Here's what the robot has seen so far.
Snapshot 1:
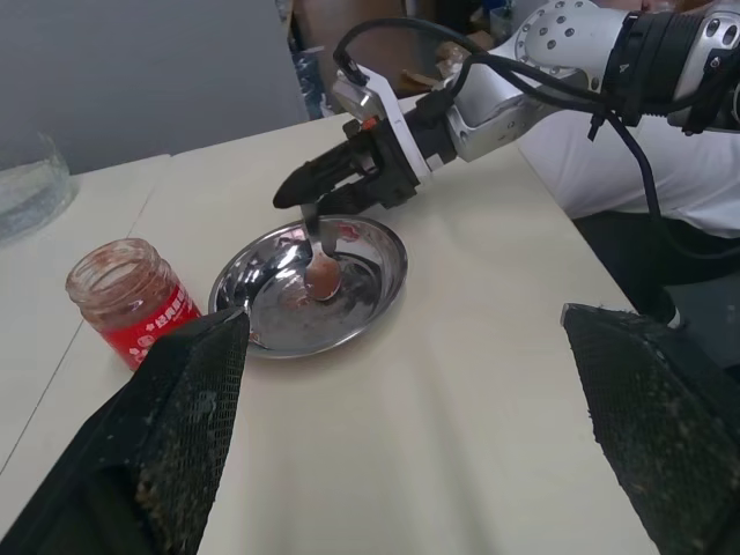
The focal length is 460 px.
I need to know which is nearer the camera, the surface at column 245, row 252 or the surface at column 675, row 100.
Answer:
surface at column 675, row 100
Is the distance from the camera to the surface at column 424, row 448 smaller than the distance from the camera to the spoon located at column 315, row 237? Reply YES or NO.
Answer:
YES.
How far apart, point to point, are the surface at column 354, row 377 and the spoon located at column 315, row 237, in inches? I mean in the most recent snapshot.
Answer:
4.8
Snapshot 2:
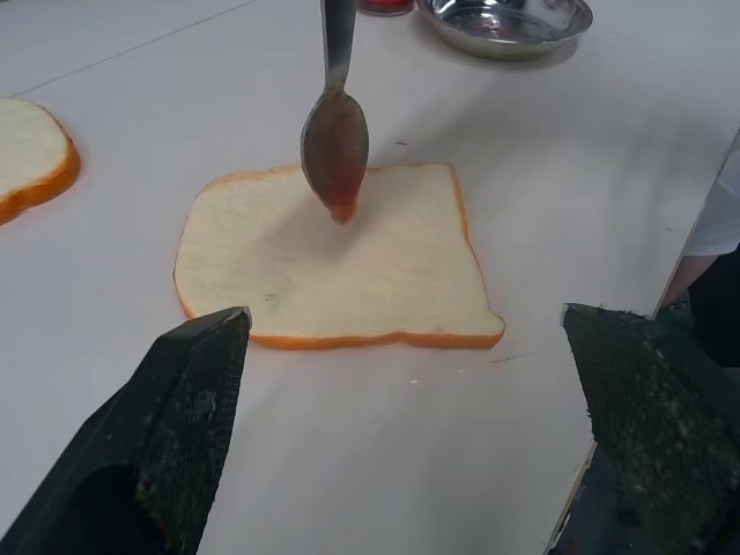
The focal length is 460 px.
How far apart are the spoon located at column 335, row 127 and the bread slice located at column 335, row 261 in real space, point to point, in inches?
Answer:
2.5
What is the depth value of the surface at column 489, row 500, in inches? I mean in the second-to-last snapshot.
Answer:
8.3
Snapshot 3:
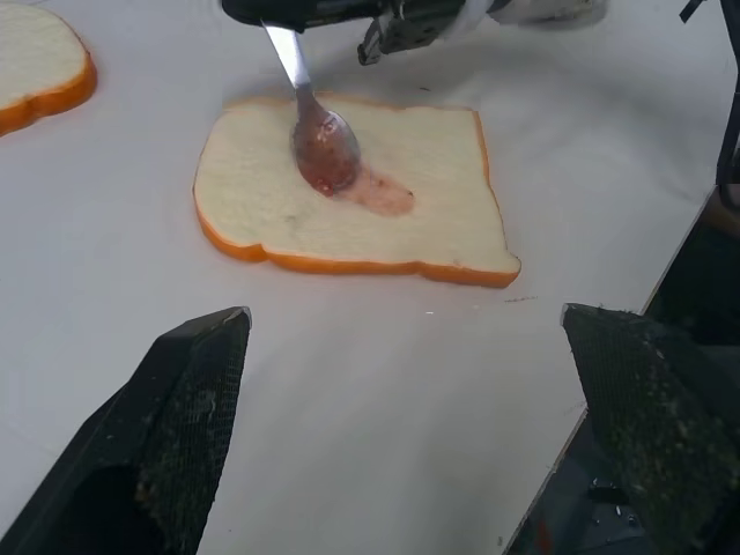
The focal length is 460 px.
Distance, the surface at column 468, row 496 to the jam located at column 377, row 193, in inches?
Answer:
5.0
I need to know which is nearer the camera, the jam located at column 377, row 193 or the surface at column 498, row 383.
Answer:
surface at column 498, row 383
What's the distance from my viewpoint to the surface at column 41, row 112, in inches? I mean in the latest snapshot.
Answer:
8.7
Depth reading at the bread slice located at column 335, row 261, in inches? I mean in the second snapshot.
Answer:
8.1
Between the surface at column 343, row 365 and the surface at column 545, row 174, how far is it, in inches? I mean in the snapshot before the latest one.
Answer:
6.7
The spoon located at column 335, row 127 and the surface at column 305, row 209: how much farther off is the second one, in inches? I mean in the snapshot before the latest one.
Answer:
2.5
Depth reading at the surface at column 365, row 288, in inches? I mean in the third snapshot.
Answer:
7.4
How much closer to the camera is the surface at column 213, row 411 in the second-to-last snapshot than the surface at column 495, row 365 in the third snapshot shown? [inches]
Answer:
3.7
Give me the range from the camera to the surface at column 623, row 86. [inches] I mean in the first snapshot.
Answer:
10.4
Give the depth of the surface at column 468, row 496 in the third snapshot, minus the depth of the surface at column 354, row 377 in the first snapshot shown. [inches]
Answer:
-5.2
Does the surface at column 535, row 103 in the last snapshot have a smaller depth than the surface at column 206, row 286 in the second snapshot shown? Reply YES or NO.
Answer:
NO.
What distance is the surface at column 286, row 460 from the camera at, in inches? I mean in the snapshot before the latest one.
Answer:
6.3
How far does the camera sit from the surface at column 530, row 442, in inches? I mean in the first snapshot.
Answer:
8.9
